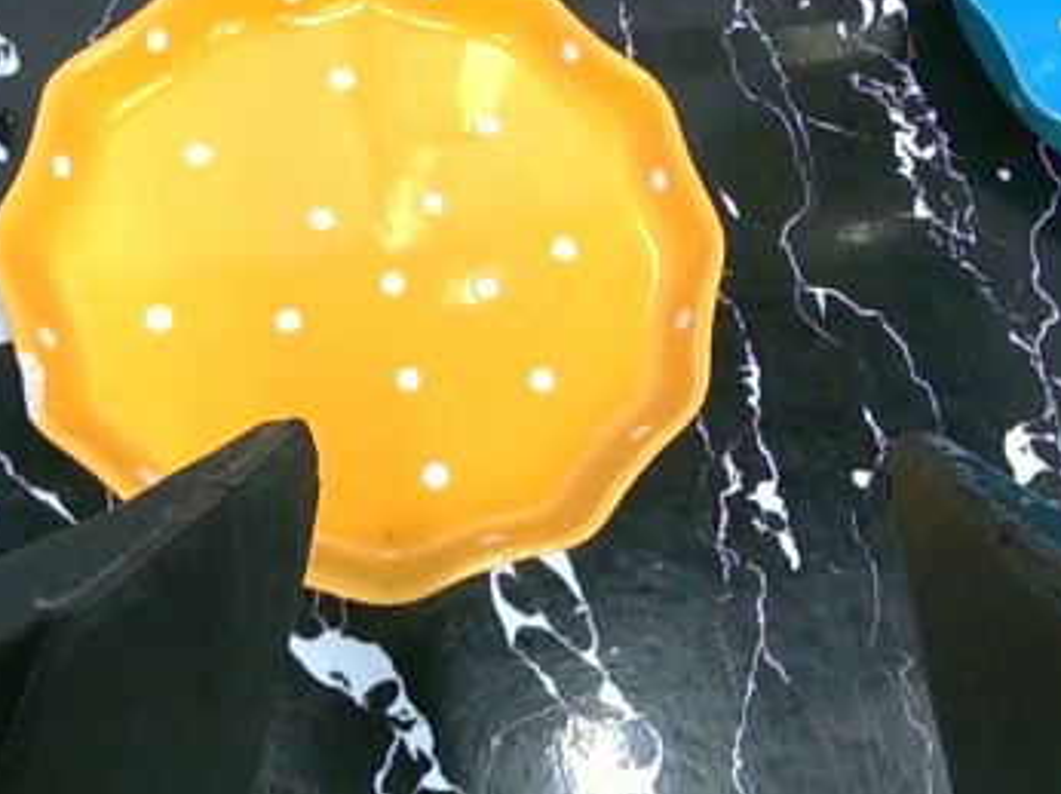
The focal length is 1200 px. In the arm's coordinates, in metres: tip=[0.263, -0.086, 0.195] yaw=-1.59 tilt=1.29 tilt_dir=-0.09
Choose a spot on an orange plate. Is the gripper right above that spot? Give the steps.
Orange plate: pixel (357, 194)
Where the gripper would land: (457, 662)
Offset right in the image ≈ -0.037 m
Offset up in the image ≈ 0.127 m
Image right, in the arm's axes = (cos(yaw), sin(yaw)) = (cos(-1.59), sin(-1.59)) = (-0.019, -1.000)
Image up, in the arm's axes = (-sin(yaw), cos(yaw)) = (1.000, -0.019)
Move = offset right × image right + offset up × image up = -0.037 × (-0.019, -1.000) + 0.127 × (1.000, -0.019) = (0.128, 0.035) m
Target = tip + move = (0.263, -0.086) + (0.128, 0.035) = (0.391, -0.051) m
Distance to move = √(0.128² + 0.035²) = 0.133 m
Lined up (within 0.02 m)? 0.133 ≥ 0.02, so no
